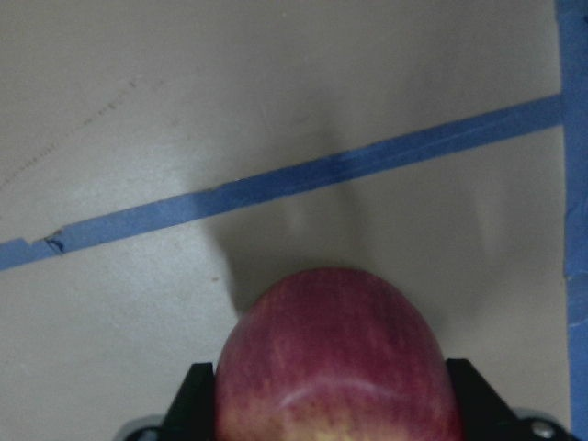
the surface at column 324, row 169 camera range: 13.9 cm
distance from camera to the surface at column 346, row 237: 14.9 cm
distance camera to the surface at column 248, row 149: 13.7 cm
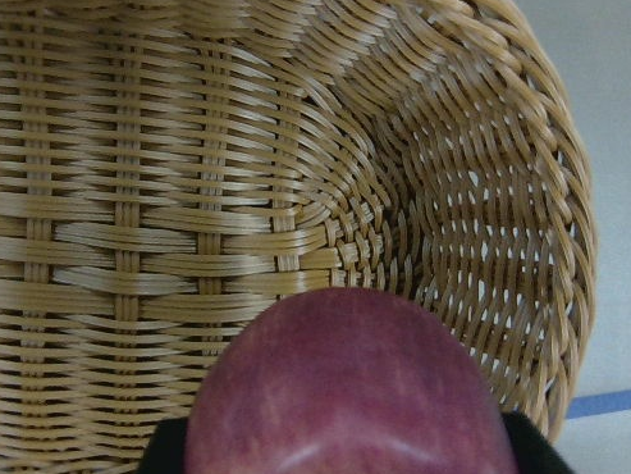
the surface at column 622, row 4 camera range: 25.5 cm
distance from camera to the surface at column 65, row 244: 21.6 cm
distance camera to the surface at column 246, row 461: 12.1 cm
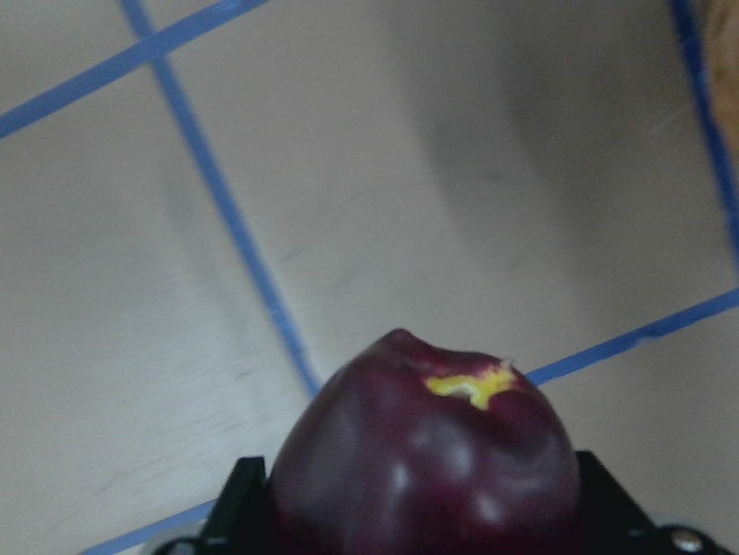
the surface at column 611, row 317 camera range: 29.1 cm
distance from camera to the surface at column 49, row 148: 26.7 cm
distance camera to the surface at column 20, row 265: 28.2 cm
